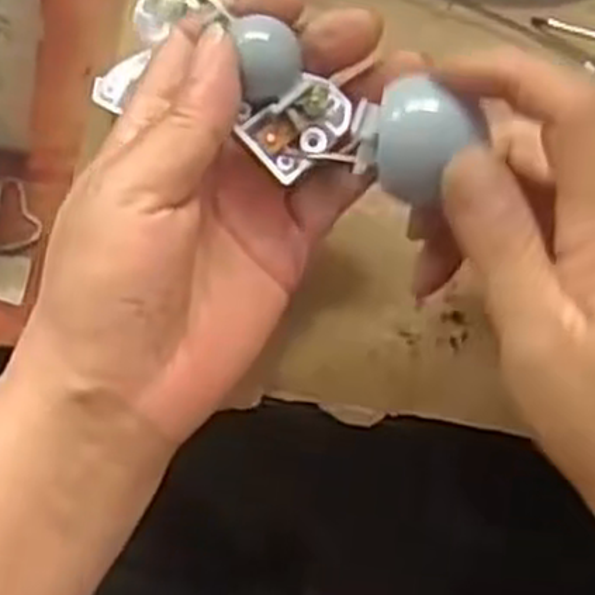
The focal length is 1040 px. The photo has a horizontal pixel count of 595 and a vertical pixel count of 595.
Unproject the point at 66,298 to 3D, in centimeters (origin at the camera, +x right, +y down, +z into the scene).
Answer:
(-6.3, 0.1, 29.9)

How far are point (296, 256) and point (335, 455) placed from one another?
0.21 m

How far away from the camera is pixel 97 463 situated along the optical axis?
0.30 m

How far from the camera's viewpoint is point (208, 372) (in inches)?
12.47

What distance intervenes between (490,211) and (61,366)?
0.415 feet

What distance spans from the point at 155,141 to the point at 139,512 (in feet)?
0.36

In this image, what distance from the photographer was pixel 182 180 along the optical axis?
306 mm

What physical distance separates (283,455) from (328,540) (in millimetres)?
49

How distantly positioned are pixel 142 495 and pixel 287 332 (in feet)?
0.29

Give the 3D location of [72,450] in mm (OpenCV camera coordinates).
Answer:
(-64, 44, 303)

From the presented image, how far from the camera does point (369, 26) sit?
0.31 m

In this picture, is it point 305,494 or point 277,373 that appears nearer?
point 277,373

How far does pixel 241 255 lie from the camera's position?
0.33m

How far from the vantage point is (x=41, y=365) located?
11.91 inches

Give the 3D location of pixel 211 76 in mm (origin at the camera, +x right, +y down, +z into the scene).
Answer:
(-23, -61, 306)

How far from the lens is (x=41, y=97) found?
0.39 m

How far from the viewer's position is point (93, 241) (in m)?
0.29

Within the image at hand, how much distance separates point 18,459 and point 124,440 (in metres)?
0.03

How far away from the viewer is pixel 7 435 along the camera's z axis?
301mm
